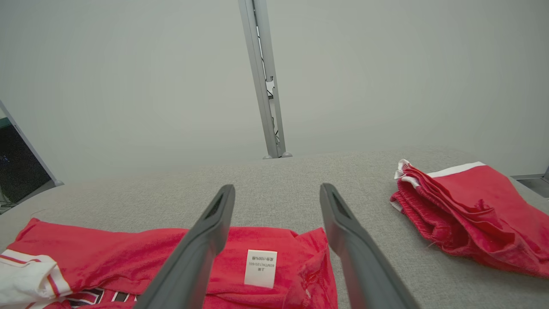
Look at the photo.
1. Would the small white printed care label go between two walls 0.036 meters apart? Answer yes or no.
yes
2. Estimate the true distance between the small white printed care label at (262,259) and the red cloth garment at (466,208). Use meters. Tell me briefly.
Approximately 0.19 meters.
